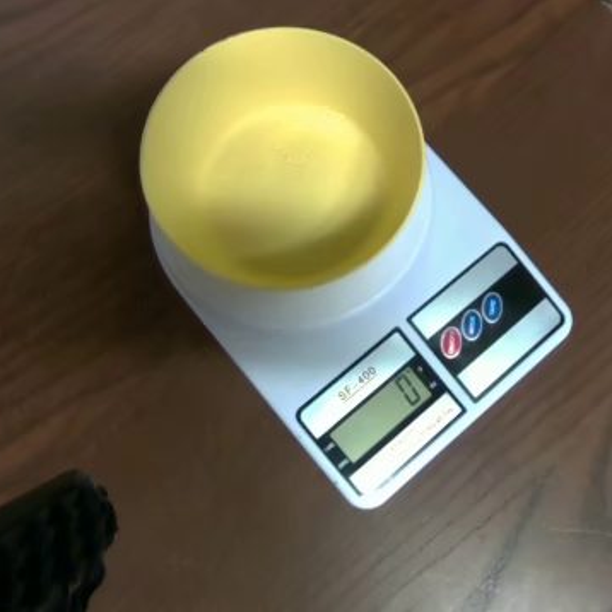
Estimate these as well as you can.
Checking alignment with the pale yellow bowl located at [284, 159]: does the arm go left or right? Left
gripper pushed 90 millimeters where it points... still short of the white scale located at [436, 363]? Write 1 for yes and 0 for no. 1
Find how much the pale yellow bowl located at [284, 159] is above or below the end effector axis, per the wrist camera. Up by 15 millimeters
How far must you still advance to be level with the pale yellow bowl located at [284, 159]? 208 millimeters
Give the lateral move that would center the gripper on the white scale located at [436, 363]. Right by 33 millimeters
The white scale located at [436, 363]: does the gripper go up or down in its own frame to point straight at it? Down
